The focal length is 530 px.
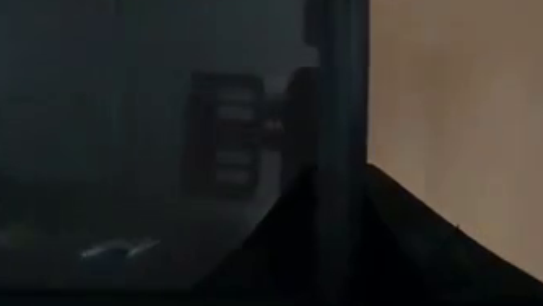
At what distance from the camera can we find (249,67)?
196mm

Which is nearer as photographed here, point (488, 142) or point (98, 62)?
point (98, 62)

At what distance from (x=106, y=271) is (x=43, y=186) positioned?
1.63 inches

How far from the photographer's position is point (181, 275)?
20.7 centimetres

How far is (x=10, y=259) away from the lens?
0.712 feet

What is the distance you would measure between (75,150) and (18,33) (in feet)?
0.165

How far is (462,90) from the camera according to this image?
0.845ft

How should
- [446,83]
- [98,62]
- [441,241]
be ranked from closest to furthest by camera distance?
[441,241]
[98,62]
[446,83]

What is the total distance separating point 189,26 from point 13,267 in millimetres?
118

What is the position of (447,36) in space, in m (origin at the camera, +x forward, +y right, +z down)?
(0.253, 0.088, -0.058)

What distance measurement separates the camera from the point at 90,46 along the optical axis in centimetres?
20.1

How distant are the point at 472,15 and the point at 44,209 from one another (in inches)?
8.24

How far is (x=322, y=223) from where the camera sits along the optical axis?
86 millimetres

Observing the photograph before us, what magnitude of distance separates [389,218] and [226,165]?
127 mm

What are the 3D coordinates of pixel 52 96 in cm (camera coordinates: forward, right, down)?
(20.7, -8.4, -2.2)

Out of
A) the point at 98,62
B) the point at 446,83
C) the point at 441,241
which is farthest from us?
the point at 446,83

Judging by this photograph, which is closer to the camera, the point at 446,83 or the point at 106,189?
the point at 106,189

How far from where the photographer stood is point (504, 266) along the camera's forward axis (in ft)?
0.219

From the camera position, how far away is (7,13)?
20.4cm

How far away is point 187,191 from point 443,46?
14.4cm

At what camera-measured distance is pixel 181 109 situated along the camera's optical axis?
201 mm

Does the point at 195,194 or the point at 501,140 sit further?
the point at 501,140

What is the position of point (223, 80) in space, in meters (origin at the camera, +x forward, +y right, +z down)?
(0.198, -0.018, -0.027)
